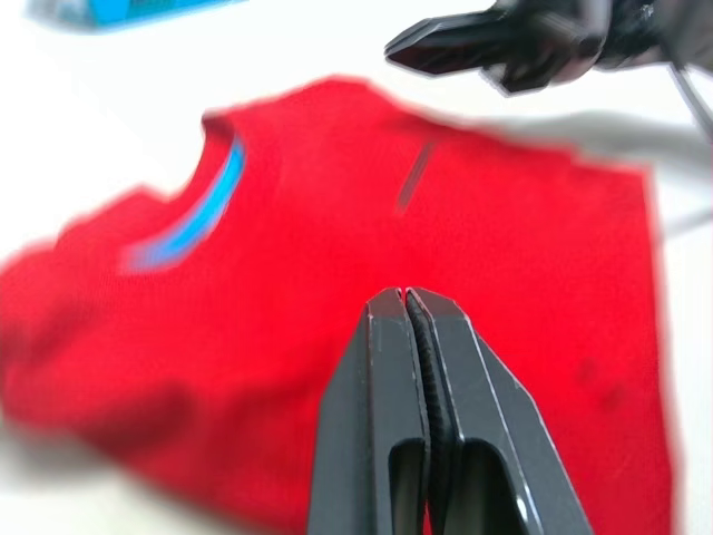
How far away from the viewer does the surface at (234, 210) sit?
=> Somewhere near 20.4cm.
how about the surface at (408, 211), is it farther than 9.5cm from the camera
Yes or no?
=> yes
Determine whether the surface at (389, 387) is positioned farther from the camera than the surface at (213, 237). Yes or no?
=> no
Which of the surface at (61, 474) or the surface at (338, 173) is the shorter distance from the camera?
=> Looks like the surface at (61, 474).
